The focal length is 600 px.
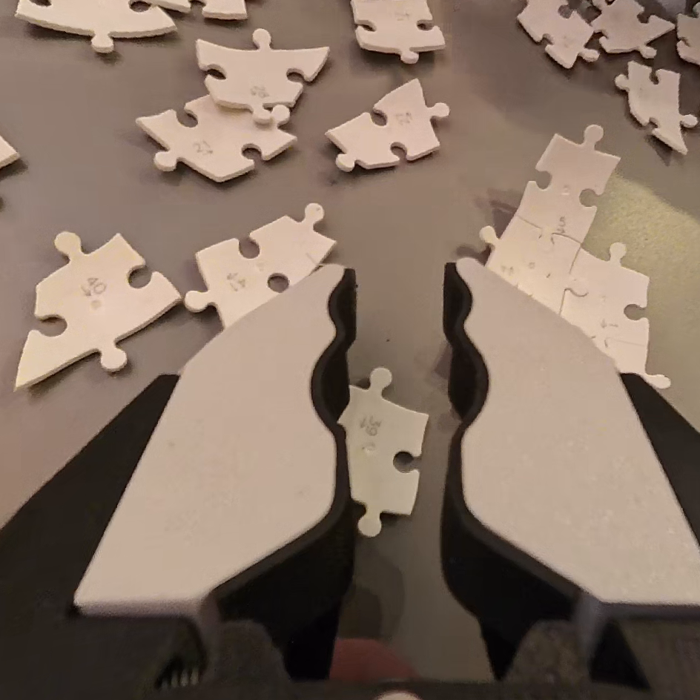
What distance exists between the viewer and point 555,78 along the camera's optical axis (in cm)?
21.2

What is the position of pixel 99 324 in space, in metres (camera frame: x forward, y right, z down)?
(0.149, -0.059, -0.007)

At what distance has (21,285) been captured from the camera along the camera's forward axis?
150 mm

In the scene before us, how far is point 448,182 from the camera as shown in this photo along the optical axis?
0.19 metres

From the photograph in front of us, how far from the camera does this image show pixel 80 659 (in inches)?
2.45

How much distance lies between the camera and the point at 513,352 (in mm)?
95

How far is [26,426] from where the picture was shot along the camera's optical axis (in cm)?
14.2

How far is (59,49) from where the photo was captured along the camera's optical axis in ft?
0.56

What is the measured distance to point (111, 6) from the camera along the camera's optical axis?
17.5 centimetres

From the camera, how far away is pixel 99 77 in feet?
0.56
